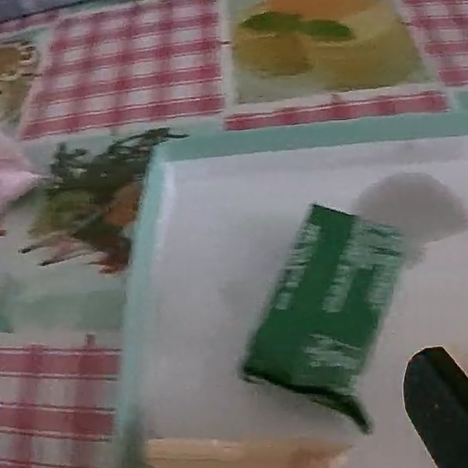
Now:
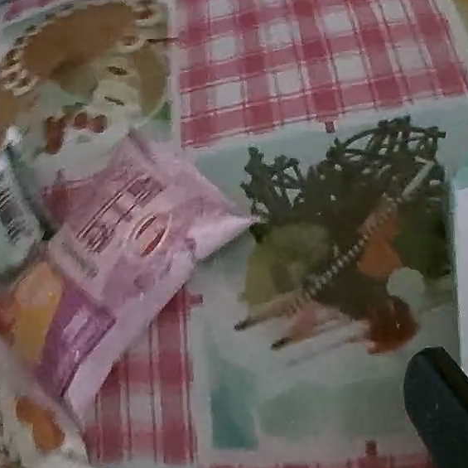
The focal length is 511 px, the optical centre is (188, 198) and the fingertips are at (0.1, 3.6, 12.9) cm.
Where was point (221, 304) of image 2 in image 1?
[15, 236]
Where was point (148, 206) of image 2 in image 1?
out of view
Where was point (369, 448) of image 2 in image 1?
[88, 339]
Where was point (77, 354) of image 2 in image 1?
out of view
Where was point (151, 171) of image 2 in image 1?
out of view
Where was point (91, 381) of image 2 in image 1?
out of view
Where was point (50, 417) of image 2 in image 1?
out of view
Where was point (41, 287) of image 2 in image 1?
out of view
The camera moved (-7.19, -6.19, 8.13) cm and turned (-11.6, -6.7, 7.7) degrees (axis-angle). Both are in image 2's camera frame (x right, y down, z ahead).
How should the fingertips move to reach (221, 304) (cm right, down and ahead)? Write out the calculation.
Match in image 1: (15, 236)
Lens distortion: small
With the camera's turn undone = (15, 236) rotated by (11.6, 6.7, -7.7) degrees = (79, 151)
Shift in y = 151 − 304 = -153 px
Pixels from centre = 151 − 198 = -47 px
Depth = (focal length × move down − pixels from centre × move ahead) / shift = (511 × (-6.19) − (-47) × 8.13) / (-153) = (-3163.09 − (-382.11)) / (-153) = -2780.98 / (-153) = 18.2 cm
Right of the camera = (x − centre x) × depth / focal length = (221 − 188) × 18.2 / 511 = 1.2 cm
Down from the camera = (y − centre y) × depth / focal length = (304 − 198) × 18.2 / 511 = 3.8 cm
From the fingertips = (right, down, depth) − fingertips = (1.2, 3.8, 18.2) − (0.1, 3.6, 12.9) = (1.1, 0.2, 5.3) cm
Would closing now pinch that exact spot? no
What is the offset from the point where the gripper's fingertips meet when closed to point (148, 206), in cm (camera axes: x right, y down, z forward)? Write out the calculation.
Match in image 1: out of view, so can't triangulate
Depth by eye ≈ 17.2 cm
Right of the camera = (x − centre x) × depth / focal length = (148 − 188) × 17.2 / 511 = -1.3 cm
Down from the camera = (y − centre y) × depth / focal length = (206 − 198) × 17.2 / 511 = 0.3 cm
From the fingertips = (right, down, depth) − fingertips = (-1.3, 0.3, 17.2) − (0.1, 3.6, 12.9) = (-1.4, -3.3, 4.3) cm
Would closing now pinch that exact spot? no
